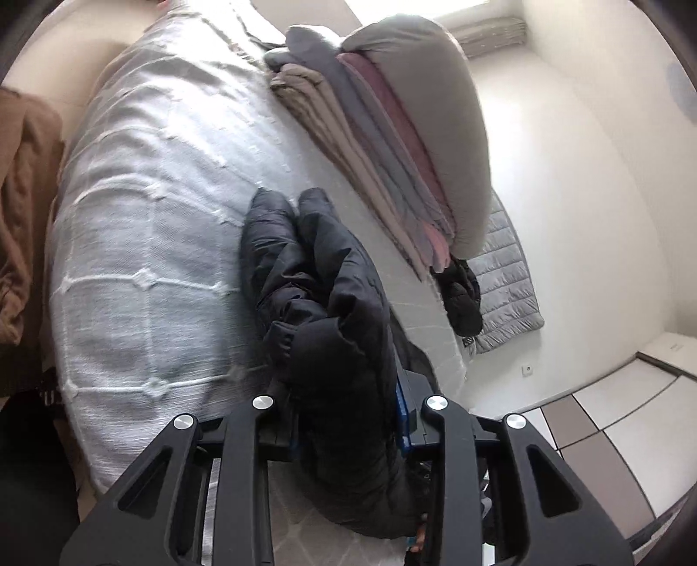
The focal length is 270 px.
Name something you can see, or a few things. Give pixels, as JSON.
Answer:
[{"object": "black quilted puffer jacket", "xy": [323, 296]}]

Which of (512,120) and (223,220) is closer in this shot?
(223,220)

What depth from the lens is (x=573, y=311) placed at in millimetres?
1626

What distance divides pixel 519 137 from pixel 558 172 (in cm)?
47.9

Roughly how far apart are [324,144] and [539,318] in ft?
6.67

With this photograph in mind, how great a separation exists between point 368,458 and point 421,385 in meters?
0.04

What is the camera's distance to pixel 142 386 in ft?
0.39

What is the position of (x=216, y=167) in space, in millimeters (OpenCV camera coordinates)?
(-141, -126, 245)

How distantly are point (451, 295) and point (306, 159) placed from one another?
1.19 m

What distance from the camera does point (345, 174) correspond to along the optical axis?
66.1cm

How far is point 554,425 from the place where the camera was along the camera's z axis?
4.185 ft

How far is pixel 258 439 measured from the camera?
0.07m

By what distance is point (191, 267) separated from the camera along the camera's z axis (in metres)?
0.18

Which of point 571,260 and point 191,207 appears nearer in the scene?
point 191,207

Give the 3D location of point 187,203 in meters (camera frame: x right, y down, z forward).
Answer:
(-0.138, -0.070, 0.196)

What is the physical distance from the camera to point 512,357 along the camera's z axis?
187.8 cm

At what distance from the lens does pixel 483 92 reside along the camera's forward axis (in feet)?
6.29

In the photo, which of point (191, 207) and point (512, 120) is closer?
point (191, 207)
